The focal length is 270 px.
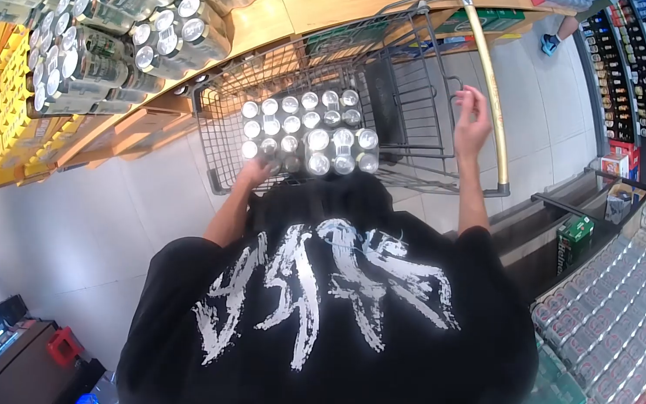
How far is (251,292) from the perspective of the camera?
294 millimetres

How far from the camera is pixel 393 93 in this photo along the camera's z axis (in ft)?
2.294

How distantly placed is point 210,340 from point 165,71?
1.929 ft

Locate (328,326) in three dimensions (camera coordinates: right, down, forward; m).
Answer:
(0.006, 0.114, 0.226)

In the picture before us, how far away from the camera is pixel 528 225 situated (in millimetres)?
1254

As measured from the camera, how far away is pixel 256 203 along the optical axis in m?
0.590

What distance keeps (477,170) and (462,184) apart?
41 millimetres

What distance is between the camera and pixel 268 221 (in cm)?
49.8

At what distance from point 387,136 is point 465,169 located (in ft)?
1.264

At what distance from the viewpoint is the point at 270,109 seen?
79.9cm

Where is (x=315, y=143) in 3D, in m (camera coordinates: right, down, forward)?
(-0.020, -0.152, 0.682)

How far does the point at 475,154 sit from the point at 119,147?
4.316 ft

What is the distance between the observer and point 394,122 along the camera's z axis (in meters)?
0.745

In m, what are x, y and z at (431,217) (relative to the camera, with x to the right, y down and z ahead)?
(0.597, 0.086, 1.391)

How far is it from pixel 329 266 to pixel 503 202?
159.5 cm

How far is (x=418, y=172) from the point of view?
1416 mm

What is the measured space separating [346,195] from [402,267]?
0.696 feet

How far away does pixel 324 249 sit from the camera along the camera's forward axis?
0.328m
